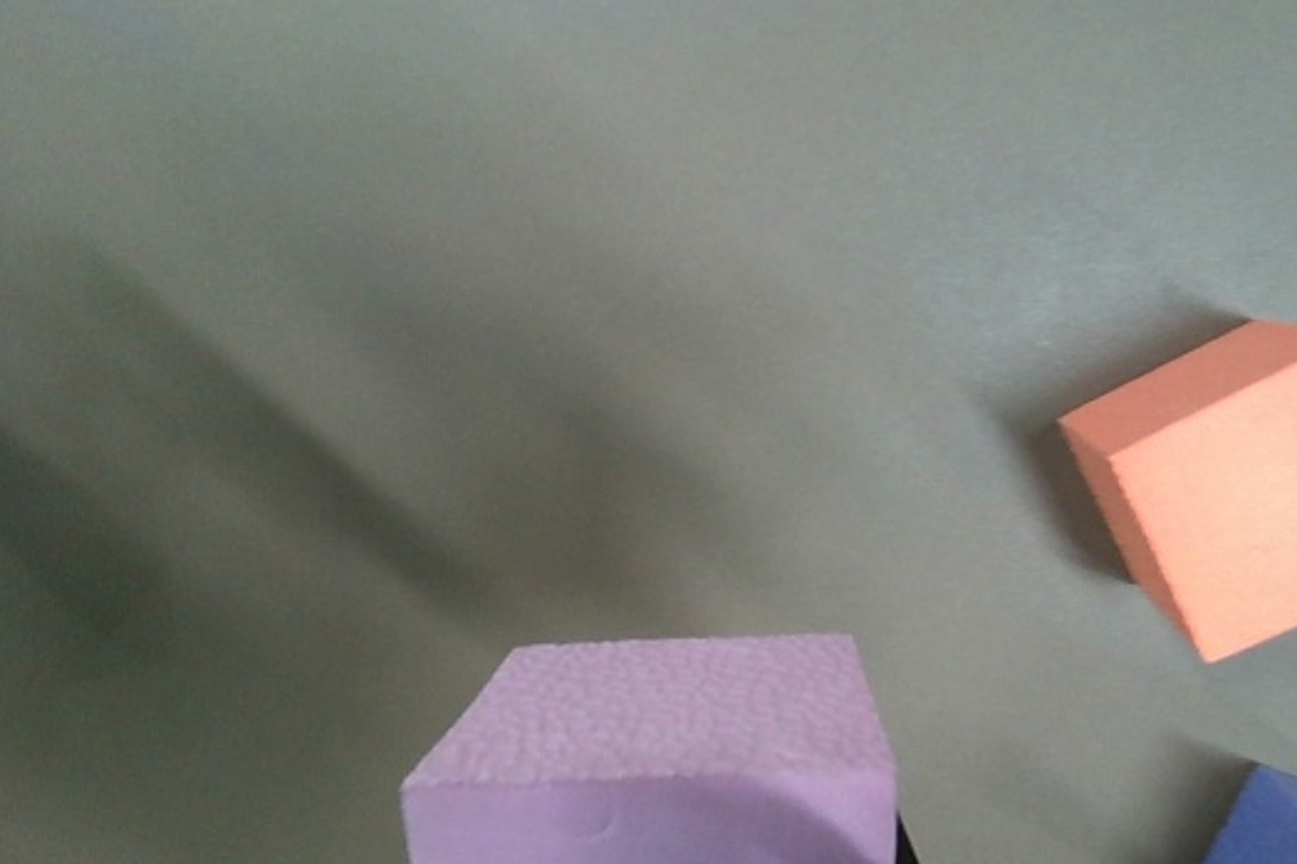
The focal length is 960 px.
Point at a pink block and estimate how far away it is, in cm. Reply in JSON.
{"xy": [649, 828], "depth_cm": 10.9}
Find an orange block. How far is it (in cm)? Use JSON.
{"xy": [1256, 471], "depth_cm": 22.3}
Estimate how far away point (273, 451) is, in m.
0.31
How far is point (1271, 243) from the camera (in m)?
0.27
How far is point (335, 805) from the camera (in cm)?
33.4
